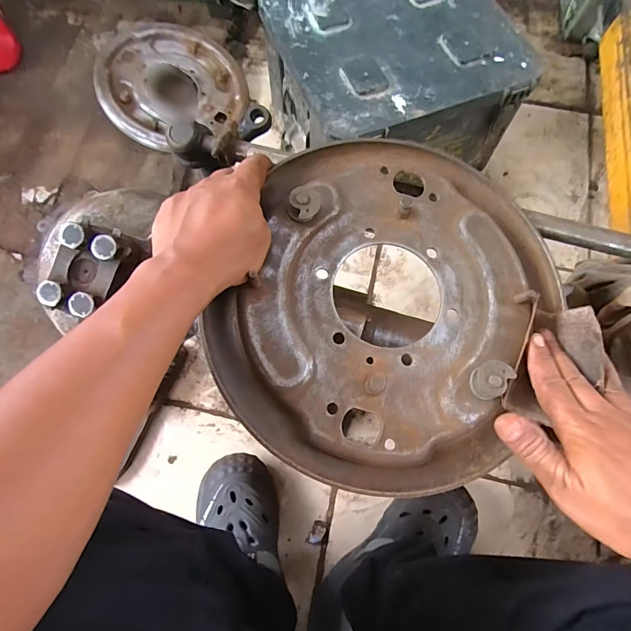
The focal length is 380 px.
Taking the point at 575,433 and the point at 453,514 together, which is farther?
the point at 453,514

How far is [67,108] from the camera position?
0.802 m

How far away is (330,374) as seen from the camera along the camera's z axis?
0.300m

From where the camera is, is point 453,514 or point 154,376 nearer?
point 154,376

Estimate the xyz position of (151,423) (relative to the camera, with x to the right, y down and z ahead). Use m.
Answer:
(-0.268, 0.176, 0.625)

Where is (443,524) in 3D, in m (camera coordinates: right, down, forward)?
(0.180, 0.294, 0.538)

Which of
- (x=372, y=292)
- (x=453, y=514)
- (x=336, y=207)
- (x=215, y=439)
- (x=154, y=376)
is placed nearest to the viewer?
(x=154, y=376)

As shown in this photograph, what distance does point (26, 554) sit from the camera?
16.7cm

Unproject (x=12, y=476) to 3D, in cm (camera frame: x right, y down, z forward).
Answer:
(-13.1, 7.0, 16.6)

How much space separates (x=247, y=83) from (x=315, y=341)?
2.531ft

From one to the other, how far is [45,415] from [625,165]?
0.824 m

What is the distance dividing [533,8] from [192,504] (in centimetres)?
125.0

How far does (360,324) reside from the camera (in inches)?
12.43

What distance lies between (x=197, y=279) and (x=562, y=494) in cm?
27.1

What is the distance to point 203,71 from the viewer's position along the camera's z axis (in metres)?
0.792

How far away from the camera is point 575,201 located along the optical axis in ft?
2.503

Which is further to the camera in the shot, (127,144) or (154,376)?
(127,144)

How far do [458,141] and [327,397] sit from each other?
22.67 inches

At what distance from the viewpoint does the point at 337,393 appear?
29.7cm

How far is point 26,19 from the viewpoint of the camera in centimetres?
81.3

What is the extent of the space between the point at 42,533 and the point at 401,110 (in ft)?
2.023

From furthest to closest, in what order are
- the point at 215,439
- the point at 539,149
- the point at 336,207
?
the point at 539,149 > the point at 215,439 > the point at 336,207

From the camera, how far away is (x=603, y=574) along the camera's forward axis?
11.30 inches
